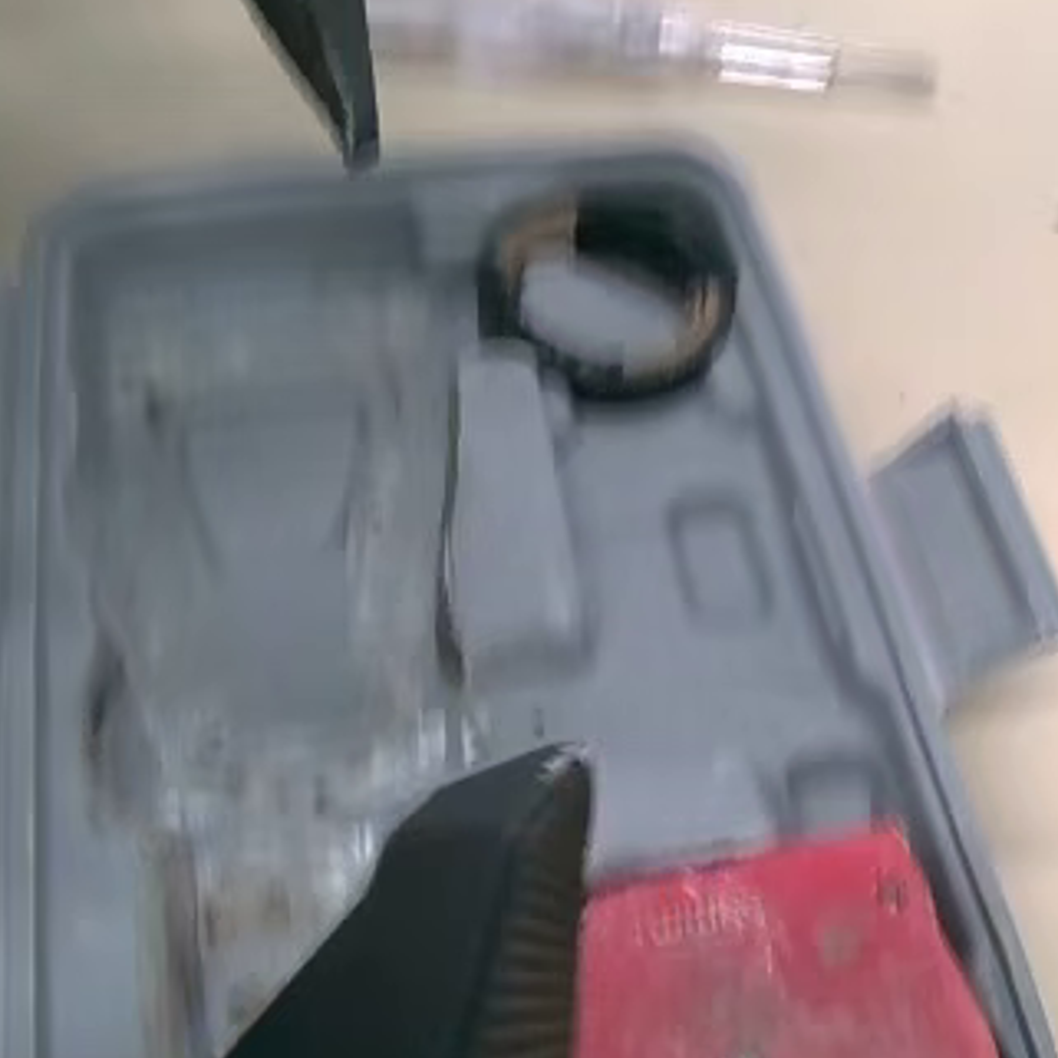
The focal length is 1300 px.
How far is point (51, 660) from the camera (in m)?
0.187
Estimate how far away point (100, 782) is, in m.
0.181
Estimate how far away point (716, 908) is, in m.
0.176
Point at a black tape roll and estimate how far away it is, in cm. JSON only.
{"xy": [657, 235], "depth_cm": 23.2}
